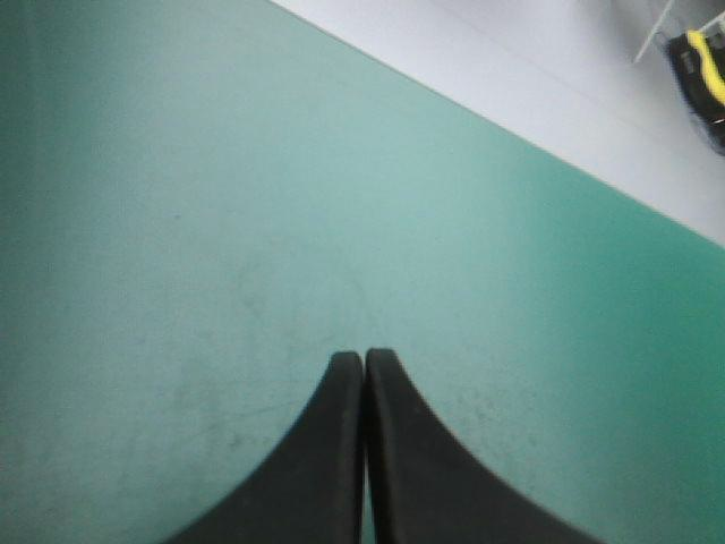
**So how far away from us is the spot at pixel <18, 434> in this picture?
[A] 20.6in [B] 29.1in [C] 10.3in [D] 14.6in**
[C]

**How much farther into the scene does the spot at pixel <162, 217> lie than the spot at pixel <340, 397>?
[A] 4.6in [B] 9.9in**
[B]

**Camera-to-spot at pixel <202, 272> range?
[A] 6.6in [B] 13.7in**
[B]

**Can you tell how far the spot at pixel <25, 237> is from the camera?
[A] 23.6in [B] 11.7in [C] 47.6in**
[B]

**Estimate depth: the spot at pixel <136, 160>.
[A] 6.8in [B] 13.9in [C] 9.7in**
[B]

**camera to the spot at pixel <135, 339> distance pls
[A] 12.2in [B] 20.2in [C] 33.5in**
[A]

